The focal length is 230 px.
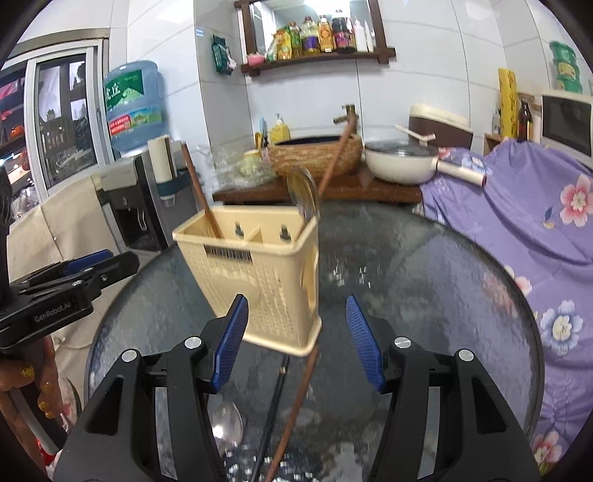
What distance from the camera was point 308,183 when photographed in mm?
182

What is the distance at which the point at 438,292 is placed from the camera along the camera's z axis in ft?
0.98

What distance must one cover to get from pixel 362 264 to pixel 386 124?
2.945 ft

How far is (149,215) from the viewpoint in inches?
29.50

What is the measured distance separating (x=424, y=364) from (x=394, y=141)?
35.94 inches

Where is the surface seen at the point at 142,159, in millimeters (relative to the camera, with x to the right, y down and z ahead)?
(-566, -293, 664)

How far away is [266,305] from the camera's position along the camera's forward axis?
0.22 m

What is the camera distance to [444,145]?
721 mm

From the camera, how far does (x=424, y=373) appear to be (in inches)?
2.22

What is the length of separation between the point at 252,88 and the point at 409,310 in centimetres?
124.8

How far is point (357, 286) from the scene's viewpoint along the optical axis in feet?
1.12

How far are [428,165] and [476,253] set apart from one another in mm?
384

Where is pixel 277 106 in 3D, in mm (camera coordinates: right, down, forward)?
(-101, -699, 1055)

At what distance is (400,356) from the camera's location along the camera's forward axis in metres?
0.07

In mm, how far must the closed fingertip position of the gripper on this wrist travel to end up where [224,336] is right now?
58

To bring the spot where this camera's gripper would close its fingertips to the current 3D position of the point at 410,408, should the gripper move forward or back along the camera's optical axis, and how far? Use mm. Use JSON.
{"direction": "back", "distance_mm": 85}

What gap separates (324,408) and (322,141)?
3.415 feet

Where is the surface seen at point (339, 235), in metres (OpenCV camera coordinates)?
(0.092, -0.008, 0.484)

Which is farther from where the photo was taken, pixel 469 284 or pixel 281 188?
pixel 281 188

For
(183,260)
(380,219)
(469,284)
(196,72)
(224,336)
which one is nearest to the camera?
(224,336)

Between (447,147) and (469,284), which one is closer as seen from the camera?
(469,284)

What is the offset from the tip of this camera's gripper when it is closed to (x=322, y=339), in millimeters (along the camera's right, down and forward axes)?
(33, 90, 137)

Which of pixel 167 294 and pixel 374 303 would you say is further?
pixel 167 294

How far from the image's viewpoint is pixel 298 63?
2.927 ft

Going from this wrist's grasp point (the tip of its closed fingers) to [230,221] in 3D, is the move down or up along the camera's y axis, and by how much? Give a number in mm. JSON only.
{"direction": "up", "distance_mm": 58}

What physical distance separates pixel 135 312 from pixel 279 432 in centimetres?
32.7

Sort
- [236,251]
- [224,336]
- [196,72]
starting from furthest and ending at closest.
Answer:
[196,72] > [236,251] > [224,336]
